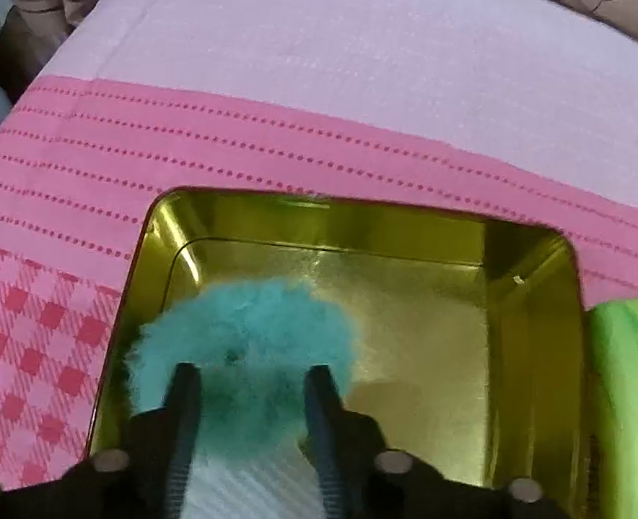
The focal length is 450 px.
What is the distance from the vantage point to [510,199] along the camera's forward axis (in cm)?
22.8

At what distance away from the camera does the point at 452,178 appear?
0.23 metres

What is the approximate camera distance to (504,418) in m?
0.18

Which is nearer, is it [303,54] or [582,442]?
[582,442]

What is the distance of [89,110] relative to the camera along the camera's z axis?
0.801 ft

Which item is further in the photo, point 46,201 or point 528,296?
point 46,201

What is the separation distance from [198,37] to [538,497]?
0.31m

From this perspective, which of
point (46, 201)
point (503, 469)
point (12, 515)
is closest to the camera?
point (12, 515)

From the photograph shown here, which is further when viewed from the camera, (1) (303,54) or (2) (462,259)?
(1) (303,54)

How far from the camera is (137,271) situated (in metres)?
0.15

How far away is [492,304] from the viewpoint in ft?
0.66

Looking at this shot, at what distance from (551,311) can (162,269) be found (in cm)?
16.7

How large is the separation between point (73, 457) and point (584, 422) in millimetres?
214

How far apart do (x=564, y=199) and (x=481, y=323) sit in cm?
9.9

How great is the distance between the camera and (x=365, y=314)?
7.72 inches

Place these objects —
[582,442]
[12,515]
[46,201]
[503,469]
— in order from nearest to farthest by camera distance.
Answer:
1. [12,515]
2. [582,442]
3. [503,469]
4. [46,201]

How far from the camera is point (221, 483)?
13.4cm

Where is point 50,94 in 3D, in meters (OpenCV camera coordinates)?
(-0.183, -0.116, 0.251)

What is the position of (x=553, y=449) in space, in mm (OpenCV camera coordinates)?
(98, 76, 150)

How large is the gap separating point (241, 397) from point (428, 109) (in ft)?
0.65

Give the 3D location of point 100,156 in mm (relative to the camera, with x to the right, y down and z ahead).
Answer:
(-126, -61, 230)

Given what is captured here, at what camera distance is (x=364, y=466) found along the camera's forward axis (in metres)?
0.08

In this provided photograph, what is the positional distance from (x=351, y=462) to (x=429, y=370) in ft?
0.37
